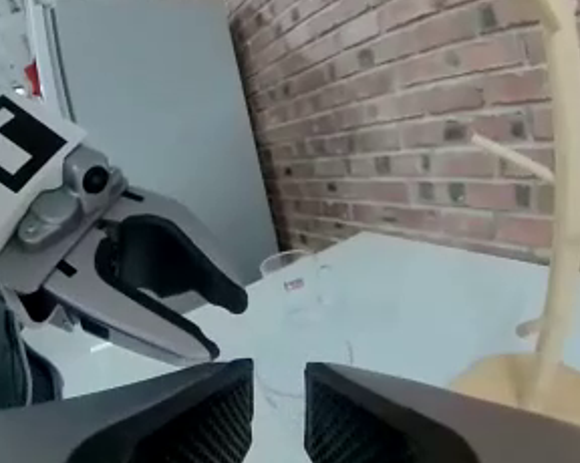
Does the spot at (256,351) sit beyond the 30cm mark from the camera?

Yes

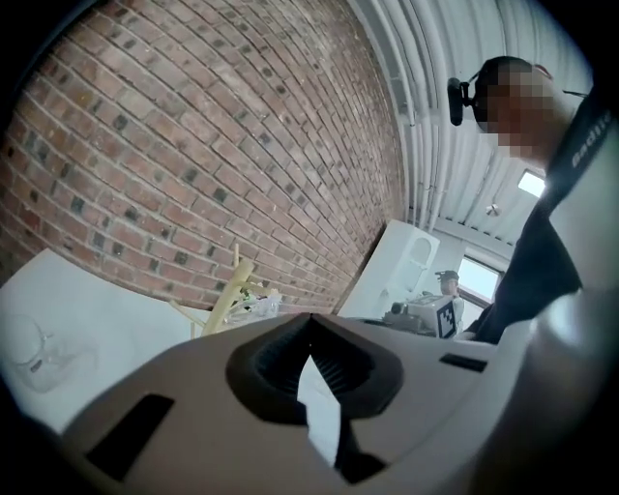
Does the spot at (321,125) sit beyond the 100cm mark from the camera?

No

